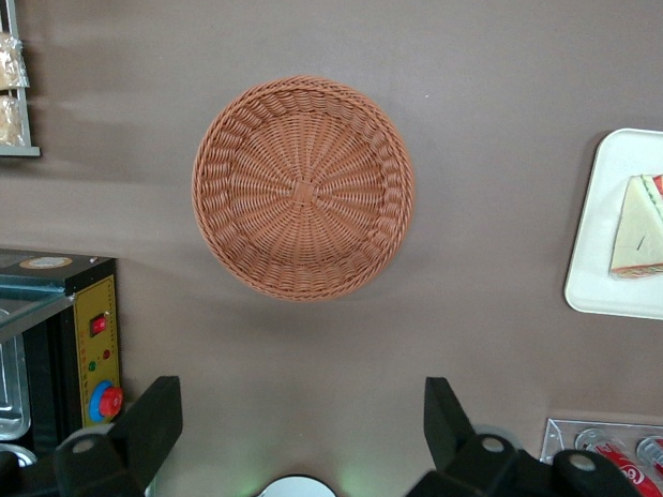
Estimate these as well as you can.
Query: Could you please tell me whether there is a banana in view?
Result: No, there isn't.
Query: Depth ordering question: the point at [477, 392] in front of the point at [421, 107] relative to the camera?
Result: No
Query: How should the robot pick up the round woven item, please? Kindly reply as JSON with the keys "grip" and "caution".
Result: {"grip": "Pinch the raised rim gently from one side", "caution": "Avoid squeezing hard, as the woven strands could bend or snap"}
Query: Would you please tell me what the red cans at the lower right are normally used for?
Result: Holding drinks.
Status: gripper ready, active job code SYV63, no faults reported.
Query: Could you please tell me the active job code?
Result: SYV63
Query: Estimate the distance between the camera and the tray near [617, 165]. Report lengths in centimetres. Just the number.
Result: 56.9
